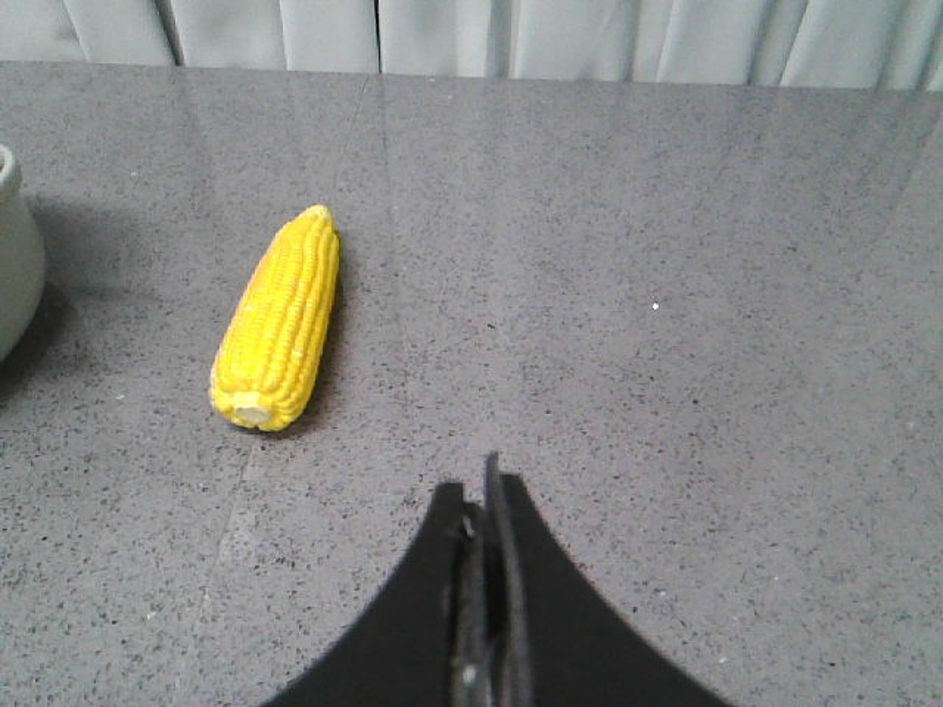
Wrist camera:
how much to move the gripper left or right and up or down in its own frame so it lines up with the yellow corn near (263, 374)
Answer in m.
0.105 m to the left / 0.072 m down.
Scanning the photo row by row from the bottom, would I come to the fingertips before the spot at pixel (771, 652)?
No.
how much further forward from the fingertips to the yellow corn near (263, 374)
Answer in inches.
9.0 in.
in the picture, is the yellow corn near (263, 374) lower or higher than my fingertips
Higher.
